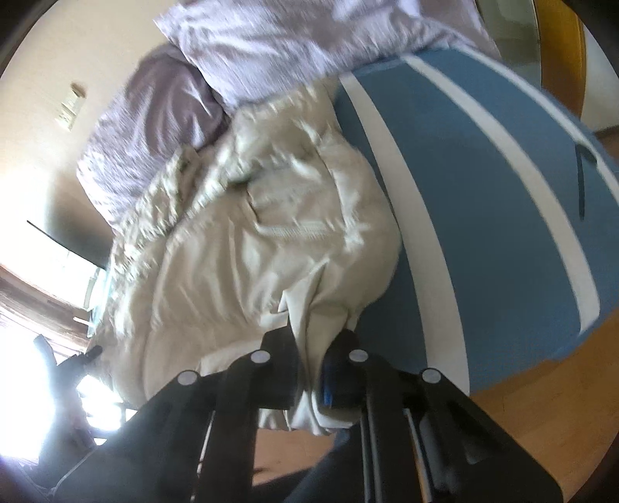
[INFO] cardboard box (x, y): Not in view
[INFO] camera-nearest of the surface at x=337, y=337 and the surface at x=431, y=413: The surface at x=431, y=413
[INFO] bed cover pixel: x=483, y=201
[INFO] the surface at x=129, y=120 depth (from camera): 399 mm
